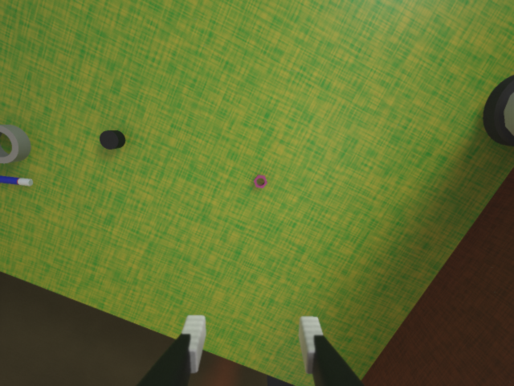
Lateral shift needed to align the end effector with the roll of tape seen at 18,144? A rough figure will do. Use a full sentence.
The lateral shift required before the jaws line up with the roll of tape seen at 18,144 is 29 centimeters left.

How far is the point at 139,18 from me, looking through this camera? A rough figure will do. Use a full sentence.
Looking through the camera, the point at 139,18 is about 32 centimeters away.

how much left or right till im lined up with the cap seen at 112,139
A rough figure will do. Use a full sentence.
With respect to the gripper tips, the lateral displacement of the cap seen at 112,139 is 18 centimeters left.

